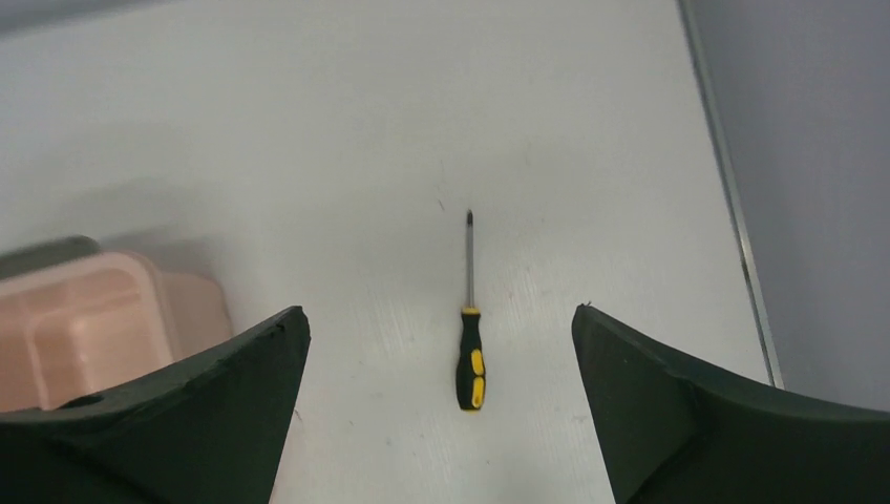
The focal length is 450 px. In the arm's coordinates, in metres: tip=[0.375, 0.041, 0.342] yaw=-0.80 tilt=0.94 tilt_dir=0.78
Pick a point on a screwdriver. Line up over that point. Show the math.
Screwdriver: at (470, 352)
Spot straight below the gripper: (449, 291)
Gap right in the image ≈ 0.022 m
Gap up in the image ≈ -0.062 m
Image right, in the arm's axes = (cos(yaw), sin(yaw)) = (cos(-0.80), sin(-0.80)) = (0.697, -0.717)
Image up, in the arm's axes = (-sin(yaw), cos(yaw)) = (0.717, 0.697)
Move = gap right * image right + gap up * image up = 0.022 * (0.697, -0.717) + (-0.062) * (0.717, 0.697) = (-0.029, -0.059) m
Goal = tip + move = (0.375, 0.041) + (-0.029, -0.059) = (0.346, -0.018) m
Length of the move = sqrt((-0.029)^2 + (-0.059)^2) = 0.066 m
Lined up already (within 0.02 m)? 0.066 >= 0.02, so no
